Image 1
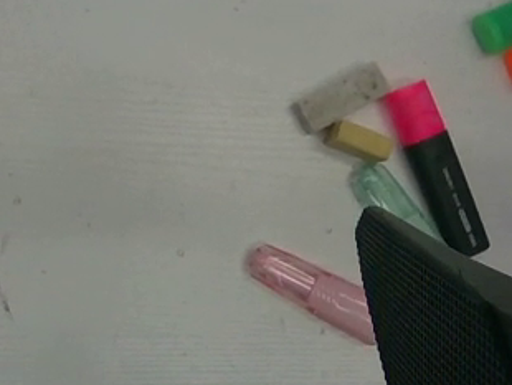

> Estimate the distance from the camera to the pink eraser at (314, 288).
I'd estimate 35.9 centimetres.
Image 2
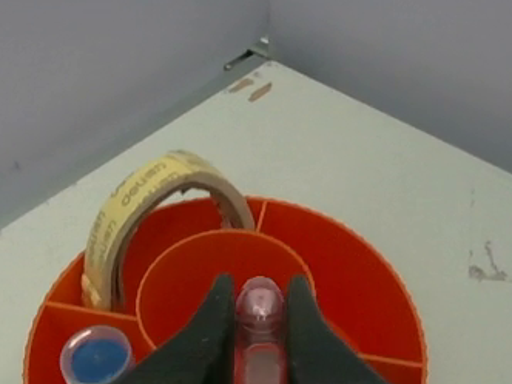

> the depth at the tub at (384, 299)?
Close to 24.8 centimetres.
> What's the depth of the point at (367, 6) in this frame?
The depth is 49.1 centimetres.
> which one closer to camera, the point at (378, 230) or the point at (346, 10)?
The point at (378, 230) sits closer.
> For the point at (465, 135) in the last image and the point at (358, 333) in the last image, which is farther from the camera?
Looks like the point at (465, 135) in the last image.
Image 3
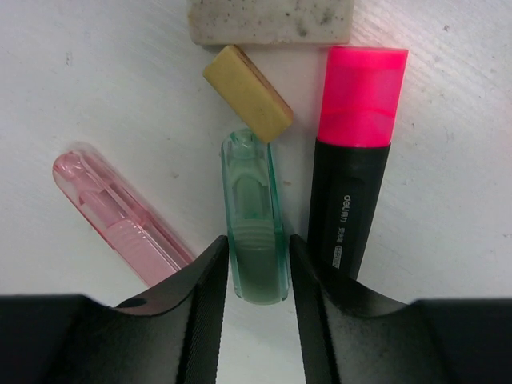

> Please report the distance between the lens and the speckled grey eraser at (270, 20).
Approximately 10.0 centimetres.
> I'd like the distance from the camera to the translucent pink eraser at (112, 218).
Its depth is about 14.1 centimetres.
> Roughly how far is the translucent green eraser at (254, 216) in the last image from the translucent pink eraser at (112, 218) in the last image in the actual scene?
6.5 centimetres
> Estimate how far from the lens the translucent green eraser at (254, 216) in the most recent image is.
It's about 13.4 centimetres away.
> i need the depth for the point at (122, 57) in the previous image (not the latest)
About 45.5 centimetres.
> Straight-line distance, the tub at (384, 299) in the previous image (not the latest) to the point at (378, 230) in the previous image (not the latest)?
That's roughly 14.5 centimetres.
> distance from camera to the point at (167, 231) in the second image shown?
I'd say 25.6 centimetres.
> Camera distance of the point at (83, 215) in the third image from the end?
Around 34.4 centimetres.
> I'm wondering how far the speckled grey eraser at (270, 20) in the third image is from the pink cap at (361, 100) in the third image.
About 3.9 centimetres, straight-line.
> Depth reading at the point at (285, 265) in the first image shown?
About 35.7 centimetres from the camera.
